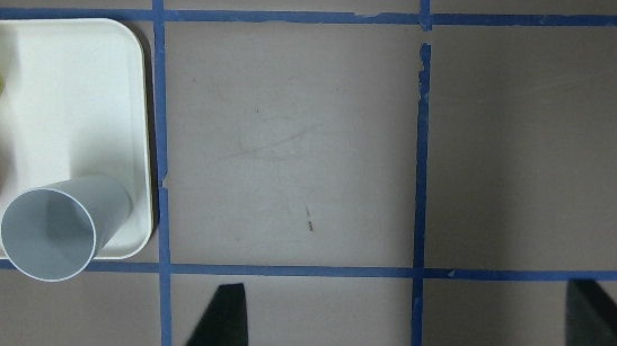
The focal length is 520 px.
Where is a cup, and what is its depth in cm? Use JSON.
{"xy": [58, 224], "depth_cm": 46.3}
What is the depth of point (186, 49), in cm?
47.5
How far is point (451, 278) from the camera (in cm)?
49.8
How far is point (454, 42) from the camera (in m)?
0.471
